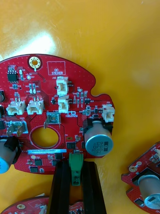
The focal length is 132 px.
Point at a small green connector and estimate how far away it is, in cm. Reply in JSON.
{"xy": [76, 160], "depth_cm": 9.1}
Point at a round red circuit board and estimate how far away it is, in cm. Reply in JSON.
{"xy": [50, 110], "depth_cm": 8.5}
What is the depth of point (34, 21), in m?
0.077
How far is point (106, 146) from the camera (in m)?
0.076
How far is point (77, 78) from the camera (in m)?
0.078
